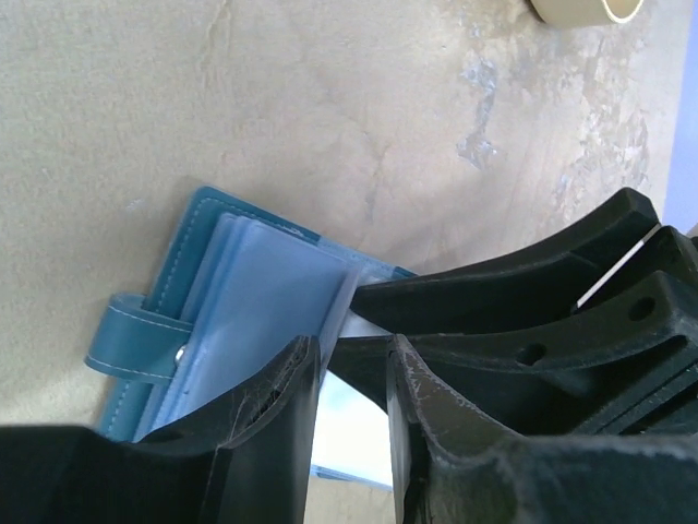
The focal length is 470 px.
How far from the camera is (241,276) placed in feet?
0.548

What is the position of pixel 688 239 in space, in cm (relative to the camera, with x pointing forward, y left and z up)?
(15.2, -11.6, 0.8)

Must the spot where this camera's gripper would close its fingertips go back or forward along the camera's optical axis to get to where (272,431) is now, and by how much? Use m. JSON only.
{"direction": "back", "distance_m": 0.071}

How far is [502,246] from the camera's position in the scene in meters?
0.298

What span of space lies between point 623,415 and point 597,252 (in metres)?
0.060

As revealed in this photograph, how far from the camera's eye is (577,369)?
13.0 centimetres

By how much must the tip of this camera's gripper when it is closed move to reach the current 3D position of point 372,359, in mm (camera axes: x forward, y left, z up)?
(21, -7, -9)

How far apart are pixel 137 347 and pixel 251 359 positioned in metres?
0.041

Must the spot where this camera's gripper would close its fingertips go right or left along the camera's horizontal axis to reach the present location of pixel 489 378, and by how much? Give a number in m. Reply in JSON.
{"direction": "right", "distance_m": 0.043}

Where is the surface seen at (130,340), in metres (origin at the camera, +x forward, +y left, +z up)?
(0.148, 0.067, -0.024)

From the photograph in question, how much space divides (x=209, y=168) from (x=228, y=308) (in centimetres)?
4.9

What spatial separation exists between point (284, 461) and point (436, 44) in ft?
0.666

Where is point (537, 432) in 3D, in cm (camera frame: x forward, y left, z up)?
(14.8, -6.1, -5.5)

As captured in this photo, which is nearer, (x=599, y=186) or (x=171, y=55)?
(x=171, y=55)

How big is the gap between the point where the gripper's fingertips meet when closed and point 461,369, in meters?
0.036

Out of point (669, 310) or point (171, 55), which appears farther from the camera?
point (171, 55)

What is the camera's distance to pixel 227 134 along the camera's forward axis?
167 millimetres

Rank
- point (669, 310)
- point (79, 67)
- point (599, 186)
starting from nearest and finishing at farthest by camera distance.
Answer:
point (669, 310) → point (79, 67) → point (599, 186)

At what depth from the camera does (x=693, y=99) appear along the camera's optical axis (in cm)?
46.9

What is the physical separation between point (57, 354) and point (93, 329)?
0.039 feet

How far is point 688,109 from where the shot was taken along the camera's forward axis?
47.4cm

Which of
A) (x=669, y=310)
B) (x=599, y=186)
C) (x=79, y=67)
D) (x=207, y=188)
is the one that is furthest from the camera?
(x=599, y=186)

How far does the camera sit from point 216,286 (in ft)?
0.538

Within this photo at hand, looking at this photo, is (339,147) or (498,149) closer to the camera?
(339,147)

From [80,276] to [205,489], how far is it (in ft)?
0.397

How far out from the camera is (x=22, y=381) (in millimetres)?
143

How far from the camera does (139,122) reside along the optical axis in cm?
14.8
